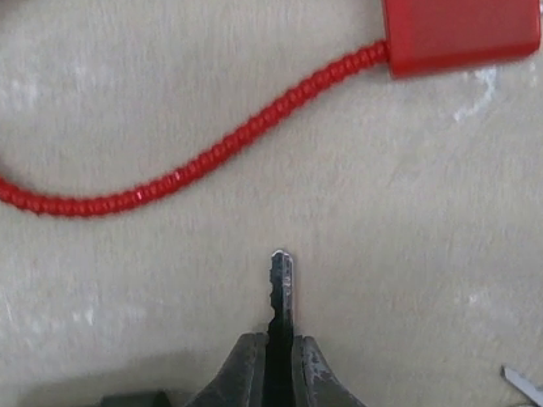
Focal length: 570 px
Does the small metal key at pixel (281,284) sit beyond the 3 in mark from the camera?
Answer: yes
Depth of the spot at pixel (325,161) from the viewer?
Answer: 5.6 in
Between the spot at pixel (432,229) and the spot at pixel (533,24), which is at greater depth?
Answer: the spot at pixel (432,229)
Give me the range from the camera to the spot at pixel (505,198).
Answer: 5.7 in
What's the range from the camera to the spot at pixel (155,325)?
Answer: 5.9 in
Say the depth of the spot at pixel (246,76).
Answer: 5.5 in
